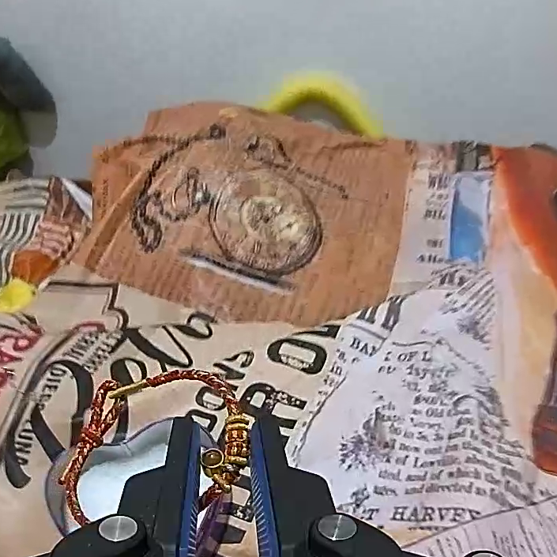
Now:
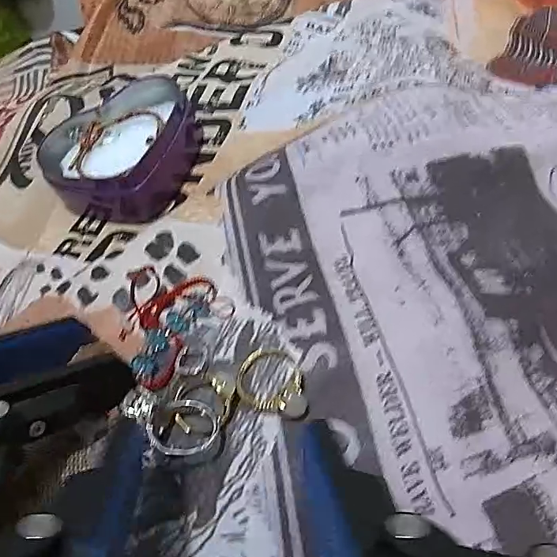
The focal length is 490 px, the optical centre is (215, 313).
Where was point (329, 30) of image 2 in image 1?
[374, 352]
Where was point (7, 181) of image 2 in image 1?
[1, 472]
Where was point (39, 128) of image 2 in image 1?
[39, 409]
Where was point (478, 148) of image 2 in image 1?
out of view
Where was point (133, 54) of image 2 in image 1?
[143, 278]
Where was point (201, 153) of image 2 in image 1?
[229, 526]
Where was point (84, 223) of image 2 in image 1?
out of view
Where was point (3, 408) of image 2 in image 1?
out of view
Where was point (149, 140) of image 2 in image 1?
hidden
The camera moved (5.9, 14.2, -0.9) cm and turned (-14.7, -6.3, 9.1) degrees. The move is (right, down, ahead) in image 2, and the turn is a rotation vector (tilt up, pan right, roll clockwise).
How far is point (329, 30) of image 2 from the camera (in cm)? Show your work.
Match in image 1: (374, 352)
Lens distortion: too large to triangulate
Depth by eye ≈ 32.8 cm
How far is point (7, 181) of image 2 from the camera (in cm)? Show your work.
Match in image 1: (1, 472)
Lens distortion: too large to triangulate
Depth by eye ≈ 32.9 cm
